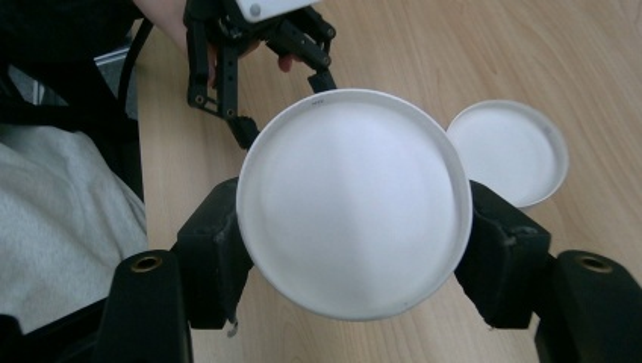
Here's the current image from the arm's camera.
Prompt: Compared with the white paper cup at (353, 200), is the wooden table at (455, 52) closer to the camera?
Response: Nope

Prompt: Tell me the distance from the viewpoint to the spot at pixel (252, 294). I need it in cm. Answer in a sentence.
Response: Along the camera's viewing axis, the spot at pixel (252, 294) is 31.4 cm out.

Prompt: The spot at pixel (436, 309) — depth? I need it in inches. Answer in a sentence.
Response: The range from the camera to the spot at pixel (436, 309) is 11.6 in.

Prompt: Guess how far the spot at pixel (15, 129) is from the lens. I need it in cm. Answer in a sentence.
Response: The spot at pixel (15, 129) has a depth from the camera of 37.2 cm.

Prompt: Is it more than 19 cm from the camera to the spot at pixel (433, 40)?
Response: Yep

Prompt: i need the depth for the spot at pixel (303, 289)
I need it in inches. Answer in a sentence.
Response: Along the camera's viewing axis, the spot at pixel (303, 289) is 3.0 in out.

